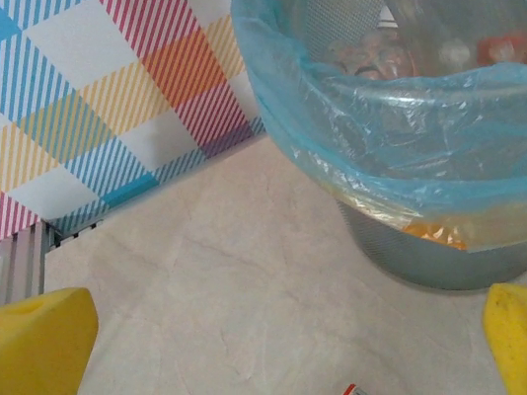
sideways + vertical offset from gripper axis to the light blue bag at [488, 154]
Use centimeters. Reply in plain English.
For the TCP to aim directly at the light blue bag at [488, 154], the required in-plane correction is 8 cm right and 1 cm up.
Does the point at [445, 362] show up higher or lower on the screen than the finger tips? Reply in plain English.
In the image, the point at [445, 362] appears lower than the finger tips.
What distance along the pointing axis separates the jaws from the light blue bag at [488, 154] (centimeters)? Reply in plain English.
Along where the gripper points, the separation between its tips and the light blue bag at [488, 154] is 7 cm.
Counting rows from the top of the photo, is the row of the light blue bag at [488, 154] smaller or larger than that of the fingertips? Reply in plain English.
The row number is smaller for the light blue bag at [488, 154].
